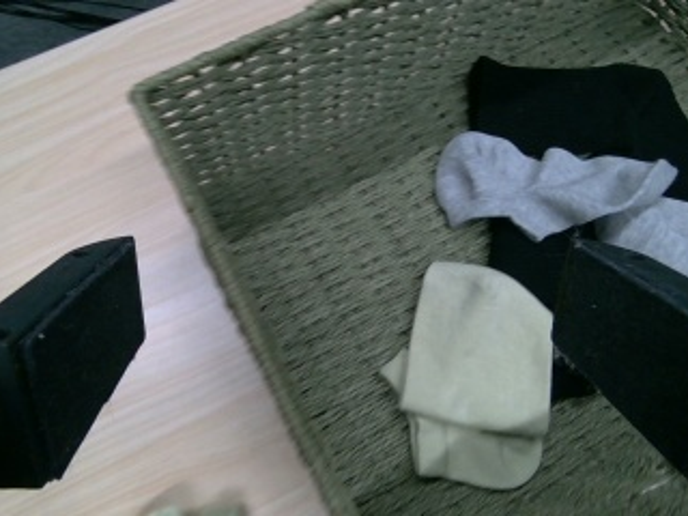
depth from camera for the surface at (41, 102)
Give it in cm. 34
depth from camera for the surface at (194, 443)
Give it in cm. 27
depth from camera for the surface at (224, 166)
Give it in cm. 29
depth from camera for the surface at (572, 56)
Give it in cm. 36
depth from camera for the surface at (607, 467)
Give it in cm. 27
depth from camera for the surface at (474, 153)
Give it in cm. 31
